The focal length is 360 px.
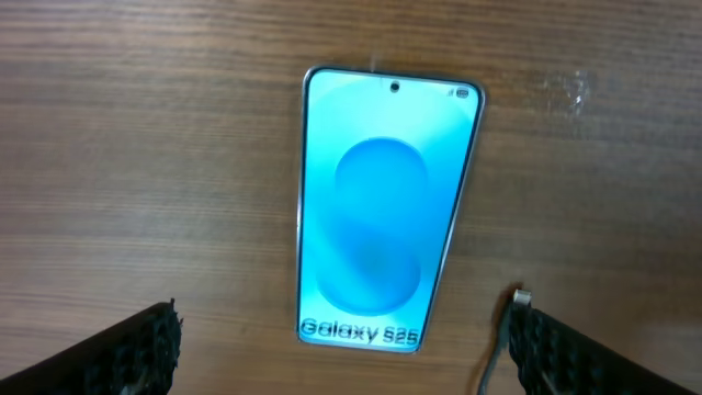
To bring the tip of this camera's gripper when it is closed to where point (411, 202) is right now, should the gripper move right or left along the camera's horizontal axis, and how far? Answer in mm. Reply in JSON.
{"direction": "right", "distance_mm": 27}

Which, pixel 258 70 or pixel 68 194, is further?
pixel 68 194

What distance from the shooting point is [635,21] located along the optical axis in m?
0.132

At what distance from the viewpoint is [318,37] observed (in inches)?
5.36

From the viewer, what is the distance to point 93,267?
7.22 inches

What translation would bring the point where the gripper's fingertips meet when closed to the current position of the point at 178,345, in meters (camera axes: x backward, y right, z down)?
(-0.002, -0.047, 0.007)

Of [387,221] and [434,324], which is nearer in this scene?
[387,221]

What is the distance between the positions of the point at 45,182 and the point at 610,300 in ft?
0.946

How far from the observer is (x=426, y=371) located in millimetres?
214

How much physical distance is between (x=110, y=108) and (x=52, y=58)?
0.026 meters

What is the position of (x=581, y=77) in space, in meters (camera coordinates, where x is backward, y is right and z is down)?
(-0.140, 0.092, -0.048)

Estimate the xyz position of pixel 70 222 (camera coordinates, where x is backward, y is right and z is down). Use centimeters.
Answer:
(-17.2, -13.7, 1.1)

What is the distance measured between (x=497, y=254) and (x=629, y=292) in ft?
0.255

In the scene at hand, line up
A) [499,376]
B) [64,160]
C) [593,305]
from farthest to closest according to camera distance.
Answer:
1. [499,376]
2. [593,305]
3. [64,160]

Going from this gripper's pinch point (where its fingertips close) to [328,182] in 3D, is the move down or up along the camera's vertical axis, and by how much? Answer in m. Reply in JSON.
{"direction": "up", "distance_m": 0.041}

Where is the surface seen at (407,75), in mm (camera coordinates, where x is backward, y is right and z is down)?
(-138, 22, -48)

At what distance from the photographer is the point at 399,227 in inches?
6.35

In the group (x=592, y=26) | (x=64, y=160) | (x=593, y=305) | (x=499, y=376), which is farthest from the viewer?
(x=499, y=376)

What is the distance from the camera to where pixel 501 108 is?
0.146 metres

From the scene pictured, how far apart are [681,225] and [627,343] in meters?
0.078

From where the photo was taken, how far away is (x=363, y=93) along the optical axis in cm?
13.8

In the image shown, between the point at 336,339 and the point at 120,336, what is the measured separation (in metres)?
0.135

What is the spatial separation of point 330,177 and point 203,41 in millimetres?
73

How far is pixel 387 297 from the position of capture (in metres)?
0.178

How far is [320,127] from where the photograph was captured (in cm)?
14.4

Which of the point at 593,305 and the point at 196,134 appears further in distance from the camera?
the point at 593,305

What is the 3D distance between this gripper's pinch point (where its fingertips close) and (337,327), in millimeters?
99
